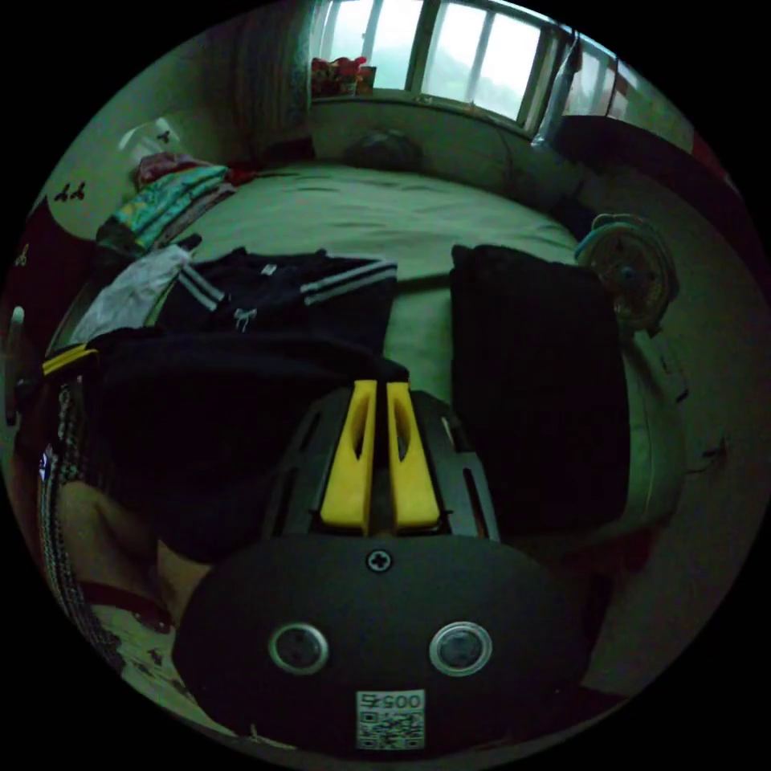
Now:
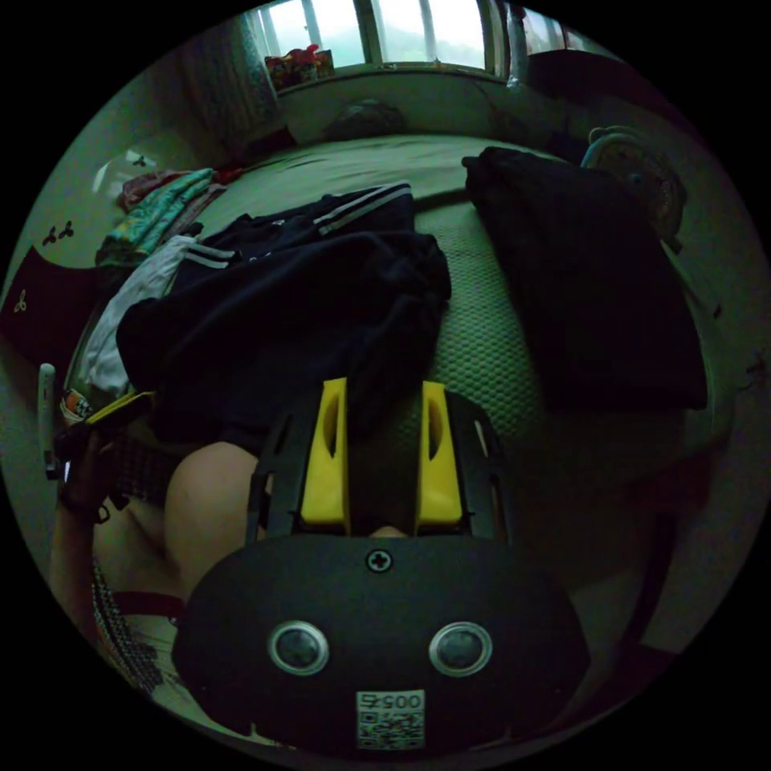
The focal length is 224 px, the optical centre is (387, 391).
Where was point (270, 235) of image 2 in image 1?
[260, 284]
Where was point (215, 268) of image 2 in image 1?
[204, 306]
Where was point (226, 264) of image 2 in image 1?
[214, 306]
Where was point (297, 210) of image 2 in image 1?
[291, 258]
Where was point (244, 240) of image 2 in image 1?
[236, 280]
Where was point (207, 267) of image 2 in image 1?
[196, 302]
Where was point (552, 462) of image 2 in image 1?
hidden
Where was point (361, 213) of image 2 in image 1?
[345, 291]
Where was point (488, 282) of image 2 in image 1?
[438, 390]
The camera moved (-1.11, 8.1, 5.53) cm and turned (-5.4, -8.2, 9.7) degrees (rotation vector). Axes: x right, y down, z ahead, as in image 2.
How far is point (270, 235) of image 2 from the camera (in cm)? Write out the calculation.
Same point in image 1: (260, 284)
Lens distortion: too large to triangulate
Estimated depth ≈ 30.9 cm
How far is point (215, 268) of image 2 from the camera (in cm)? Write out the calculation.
Same point in image 1: (204, 306)
Lens distortion: too large to triangulate
Estimated depth ≈ 28.8 cm
